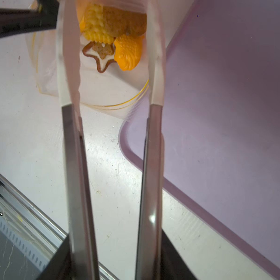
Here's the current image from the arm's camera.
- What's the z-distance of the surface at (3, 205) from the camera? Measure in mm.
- 321 mm
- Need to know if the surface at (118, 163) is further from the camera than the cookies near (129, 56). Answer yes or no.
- yes
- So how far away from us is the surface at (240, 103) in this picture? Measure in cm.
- 19.5 cm
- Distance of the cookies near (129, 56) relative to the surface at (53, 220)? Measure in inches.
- 12.2 in
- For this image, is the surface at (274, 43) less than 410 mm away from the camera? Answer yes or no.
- yes
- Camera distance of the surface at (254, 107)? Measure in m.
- 0.194 m
